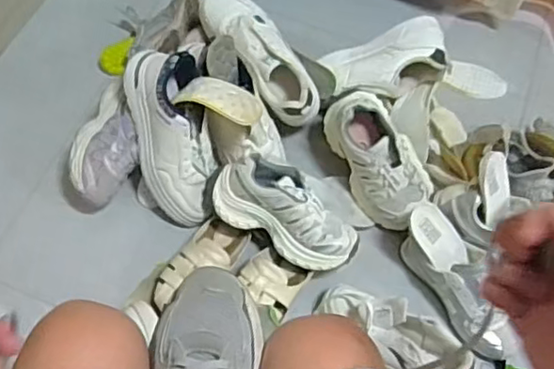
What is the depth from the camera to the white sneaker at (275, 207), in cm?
101.2
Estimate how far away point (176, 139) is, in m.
0.99
